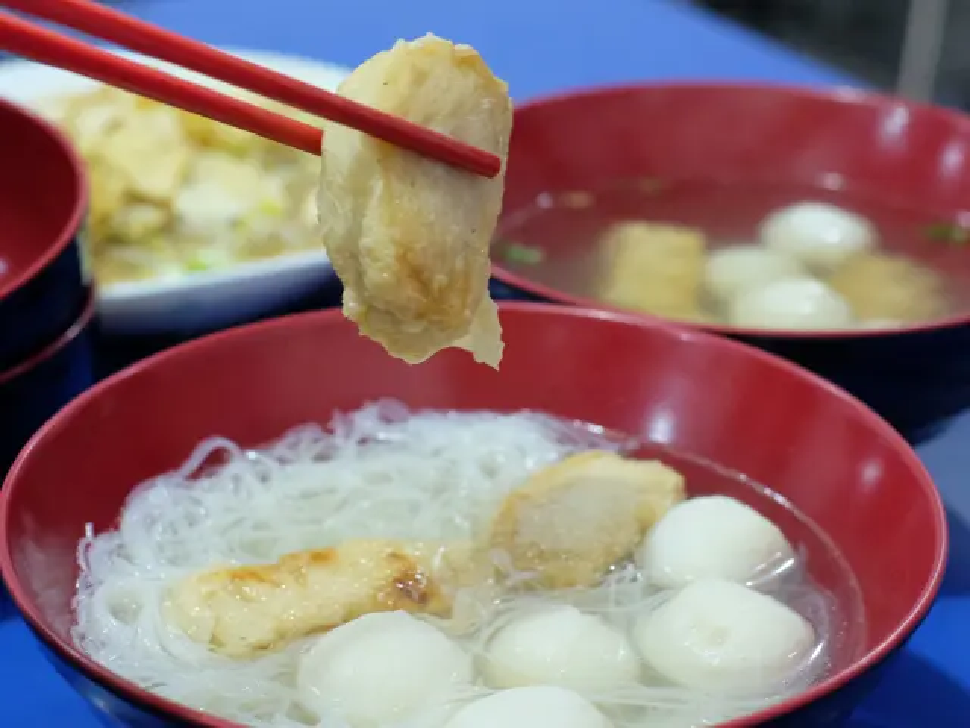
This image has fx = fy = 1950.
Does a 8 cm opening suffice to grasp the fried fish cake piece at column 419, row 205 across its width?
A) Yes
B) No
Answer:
A
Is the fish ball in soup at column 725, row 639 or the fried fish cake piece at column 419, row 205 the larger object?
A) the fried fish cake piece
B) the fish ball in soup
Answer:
A
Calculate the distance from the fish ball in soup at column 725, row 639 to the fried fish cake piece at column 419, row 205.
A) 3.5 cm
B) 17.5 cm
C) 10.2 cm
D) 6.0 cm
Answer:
C
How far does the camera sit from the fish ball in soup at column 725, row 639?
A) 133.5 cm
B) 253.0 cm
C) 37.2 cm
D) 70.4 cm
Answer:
C
